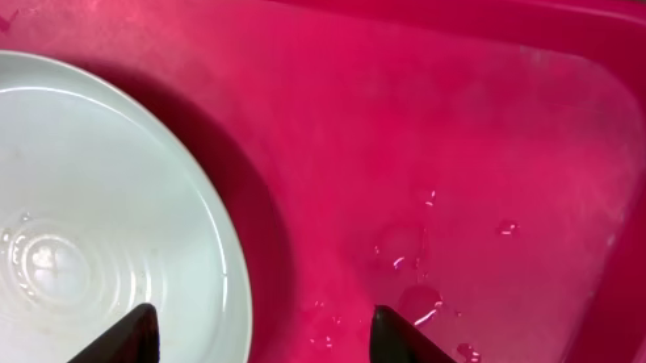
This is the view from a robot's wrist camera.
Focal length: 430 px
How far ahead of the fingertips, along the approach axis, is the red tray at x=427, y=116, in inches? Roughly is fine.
~3 inches

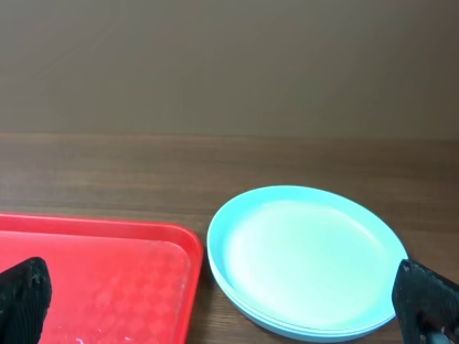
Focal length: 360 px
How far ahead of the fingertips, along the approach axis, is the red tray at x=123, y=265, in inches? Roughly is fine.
~8 inches

